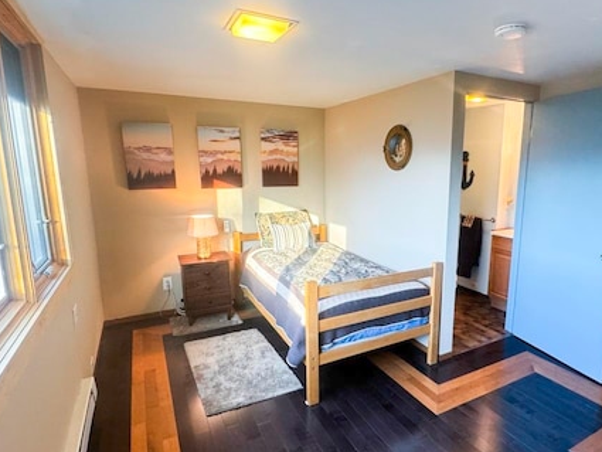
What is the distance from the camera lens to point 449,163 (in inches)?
103

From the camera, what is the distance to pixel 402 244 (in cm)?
324

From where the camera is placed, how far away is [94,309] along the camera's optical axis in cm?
328

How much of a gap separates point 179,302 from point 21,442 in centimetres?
269

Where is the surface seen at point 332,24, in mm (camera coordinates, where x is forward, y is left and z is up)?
(1819, -166, 996)

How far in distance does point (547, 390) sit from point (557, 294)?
79cm

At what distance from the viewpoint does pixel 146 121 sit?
3.76 m

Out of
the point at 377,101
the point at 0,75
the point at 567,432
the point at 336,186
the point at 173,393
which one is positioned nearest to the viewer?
the point at 0,75

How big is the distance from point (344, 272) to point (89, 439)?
2.08 metres

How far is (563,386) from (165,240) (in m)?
3.76

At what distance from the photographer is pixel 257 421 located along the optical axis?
2.30m

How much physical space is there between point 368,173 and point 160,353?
2.50 m

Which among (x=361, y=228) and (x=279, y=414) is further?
(x=361, y=228)

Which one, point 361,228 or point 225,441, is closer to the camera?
point 225,441

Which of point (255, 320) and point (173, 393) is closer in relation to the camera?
point (173, 393)

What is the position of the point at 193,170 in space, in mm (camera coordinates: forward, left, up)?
(3967, 1081, 570)

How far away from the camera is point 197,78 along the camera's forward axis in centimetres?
309

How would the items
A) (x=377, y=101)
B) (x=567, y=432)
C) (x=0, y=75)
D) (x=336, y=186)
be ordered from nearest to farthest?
(x=0, y=75), (x=567, y=432), (x=377, y=101), (x=336, y=186)

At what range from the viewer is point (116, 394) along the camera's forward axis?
268 centimetres

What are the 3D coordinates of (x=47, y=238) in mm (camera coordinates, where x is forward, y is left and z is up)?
(2363, 1471, -77)

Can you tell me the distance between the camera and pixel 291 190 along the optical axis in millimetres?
4424

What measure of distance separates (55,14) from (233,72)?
3.87 feet

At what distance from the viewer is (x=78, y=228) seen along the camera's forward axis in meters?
2.89
